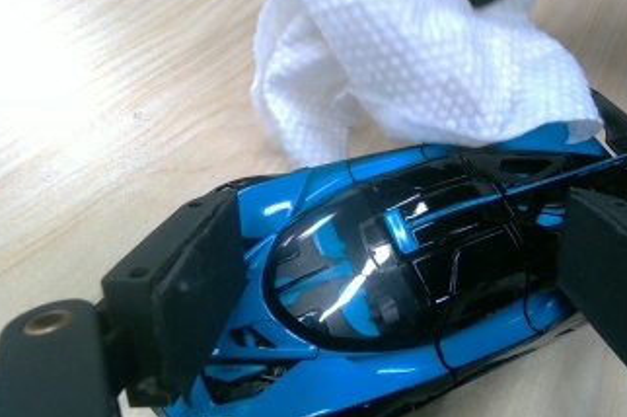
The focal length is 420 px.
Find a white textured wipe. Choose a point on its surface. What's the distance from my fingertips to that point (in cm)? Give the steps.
Where the fingertips would meet: at (396, 217), depth ~ 11.4 cm
White textured wipe: at (376, 41), depth ~ 11.8 cm
Forward = object depth - fingertip depth = 11.8 - 11.4 = 0.4 cm
Right of the fingertips ~ -0.5 cm
Down from the fingertips ~ -4.9 cm
Distance = sqrt(forward**2 + right**2 + down**2) = sqrt(0.4**2 + (-0.5)**2 + (-4.9)**2) = 4.9 cm
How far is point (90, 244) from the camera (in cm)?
12.4
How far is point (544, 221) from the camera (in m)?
0.10
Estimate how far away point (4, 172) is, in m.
0.14
